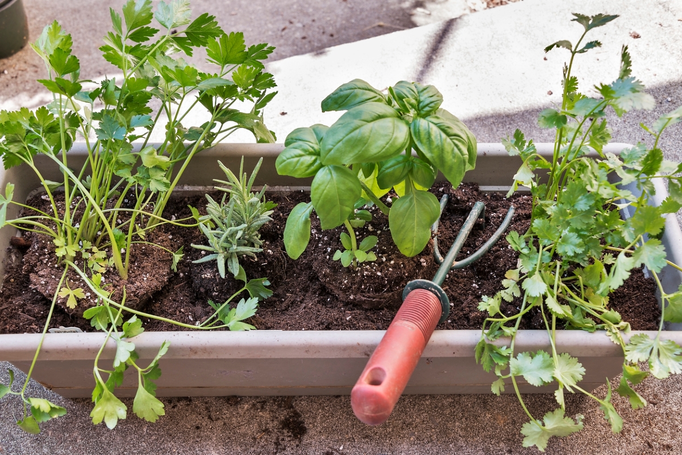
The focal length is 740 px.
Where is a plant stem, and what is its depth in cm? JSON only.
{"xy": [44, 332], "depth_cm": 75.8}
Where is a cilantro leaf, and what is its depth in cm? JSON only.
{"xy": [611, 412], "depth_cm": 73.3}
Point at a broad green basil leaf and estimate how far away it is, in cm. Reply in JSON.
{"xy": [365, 136], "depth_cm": 69.4}
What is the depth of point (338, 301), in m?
0.869
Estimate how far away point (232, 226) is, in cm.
84.2
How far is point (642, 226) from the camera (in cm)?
70.7
